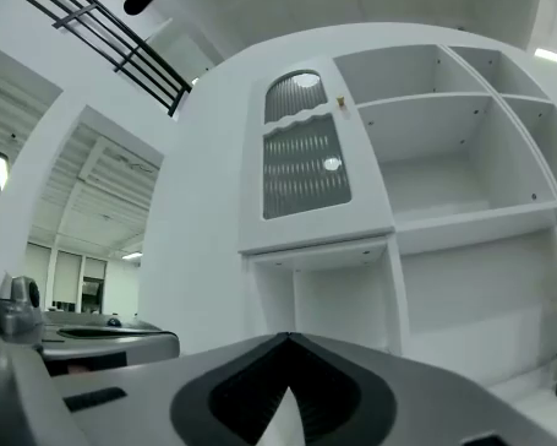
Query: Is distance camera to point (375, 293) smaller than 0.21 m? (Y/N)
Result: N
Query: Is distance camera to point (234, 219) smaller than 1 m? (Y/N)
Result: Y
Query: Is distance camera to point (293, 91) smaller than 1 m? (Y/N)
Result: Y
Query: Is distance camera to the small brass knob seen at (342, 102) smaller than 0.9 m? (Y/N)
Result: Y
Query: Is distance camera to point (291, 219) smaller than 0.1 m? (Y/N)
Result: N
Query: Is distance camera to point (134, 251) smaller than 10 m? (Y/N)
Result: Y
